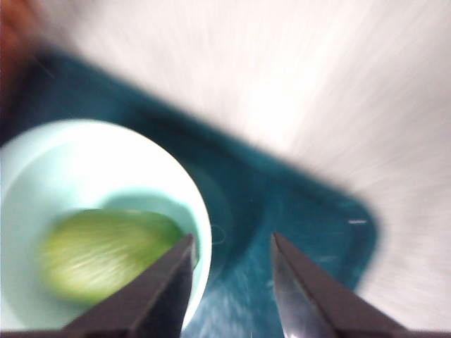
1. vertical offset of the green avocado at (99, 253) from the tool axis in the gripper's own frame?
2.6 centimeters down
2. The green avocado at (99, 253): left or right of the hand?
left
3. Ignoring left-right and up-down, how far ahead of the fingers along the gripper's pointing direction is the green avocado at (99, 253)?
roughly 3.0 centimeters
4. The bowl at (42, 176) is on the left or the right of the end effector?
left
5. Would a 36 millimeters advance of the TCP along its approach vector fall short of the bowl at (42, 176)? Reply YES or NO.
YES
